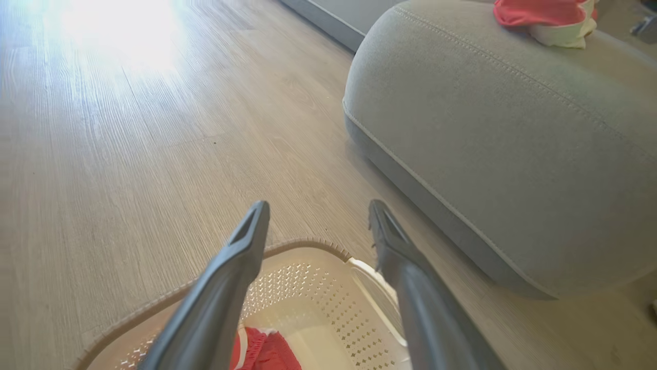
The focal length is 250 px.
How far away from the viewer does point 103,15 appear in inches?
35.80

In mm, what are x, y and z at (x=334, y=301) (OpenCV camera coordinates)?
(12, 169, 339)

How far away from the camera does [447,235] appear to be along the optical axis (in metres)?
0.496

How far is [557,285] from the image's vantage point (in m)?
0.355

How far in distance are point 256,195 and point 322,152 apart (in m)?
0.209

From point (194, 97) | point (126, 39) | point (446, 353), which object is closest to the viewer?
point (446, 353)

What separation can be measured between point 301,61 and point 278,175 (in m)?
0.588

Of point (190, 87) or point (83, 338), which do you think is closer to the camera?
point (83, 338)

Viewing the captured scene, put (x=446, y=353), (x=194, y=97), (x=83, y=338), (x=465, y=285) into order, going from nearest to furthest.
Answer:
(x=446, y=353), (x=83, y=338), (x=465, y=285), (x=194, y=97)

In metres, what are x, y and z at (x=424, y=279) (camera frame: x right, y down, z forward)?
(0.027, 0.029, 0.070)

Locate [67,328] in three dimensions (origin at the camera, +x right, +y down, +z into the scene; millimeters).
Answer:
(-350, 206, 319)

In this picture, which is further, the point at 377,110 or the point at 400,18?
the point at 377,110

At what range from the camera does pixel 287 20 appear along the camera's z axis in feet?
4.005

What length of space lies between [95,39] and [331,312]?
3.577 ft

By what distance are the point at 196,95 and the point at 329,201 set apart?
488 millimetres

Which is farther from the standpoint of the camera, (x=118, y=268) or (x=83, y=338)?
(x=118, y=268)

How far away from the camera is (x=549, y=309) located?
483 millimetres

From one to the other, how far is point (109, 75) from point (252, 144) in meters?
0.478

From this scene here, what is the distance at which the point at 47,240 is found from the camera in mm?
385

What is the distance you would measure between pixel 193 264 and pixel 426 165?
0.434 m

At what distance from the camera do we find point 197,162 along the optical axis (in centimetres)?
54.7

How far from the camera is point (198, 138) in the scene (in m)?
0.595

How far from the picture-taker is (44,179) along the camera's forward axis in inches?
17.72
